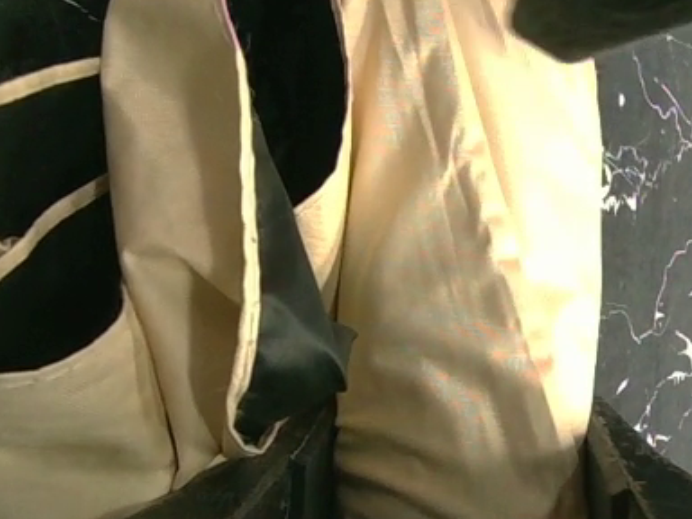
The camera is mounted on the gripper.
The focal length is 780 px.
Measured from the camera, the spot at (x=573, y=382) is 11.1 centimetres away.
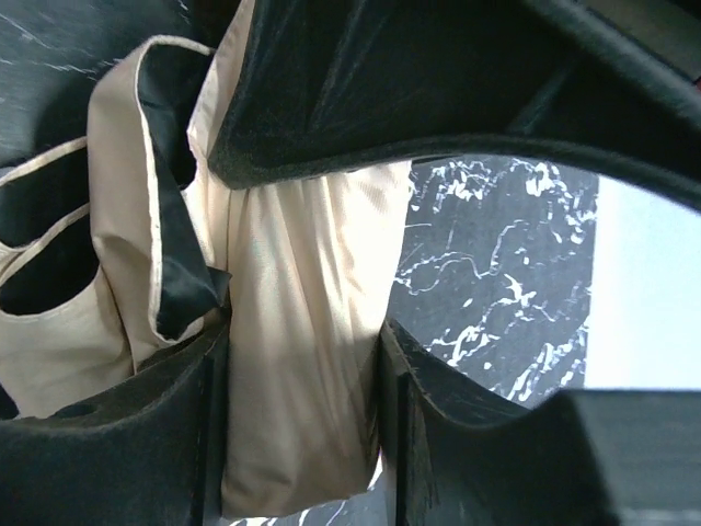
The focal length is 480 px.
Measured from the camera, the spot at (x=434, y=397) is 8.0 centimetres away.
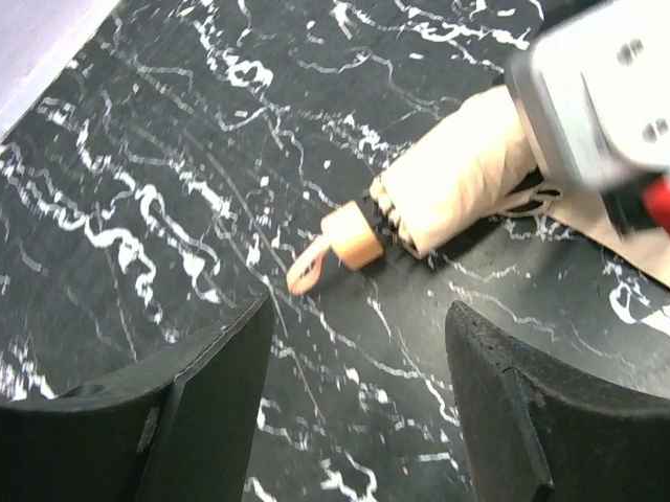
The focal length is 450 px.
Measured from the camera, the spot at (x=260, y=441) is 28.6 centimetres away.
